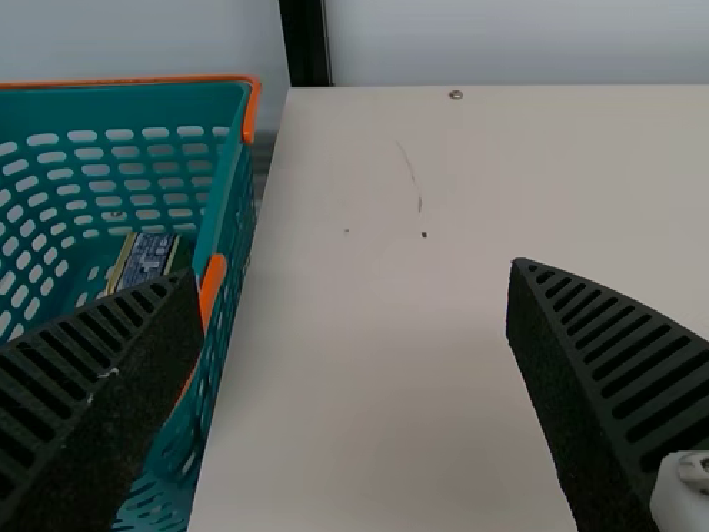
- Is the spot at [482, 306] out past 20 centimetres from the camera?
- Yep
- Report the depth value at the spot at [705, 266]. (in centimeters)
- 38.8 centimetres
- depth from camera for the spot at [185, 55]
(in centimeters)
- 61.6 centimetres
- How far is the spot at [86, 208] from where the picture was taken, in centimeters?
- 59.1 centimetres
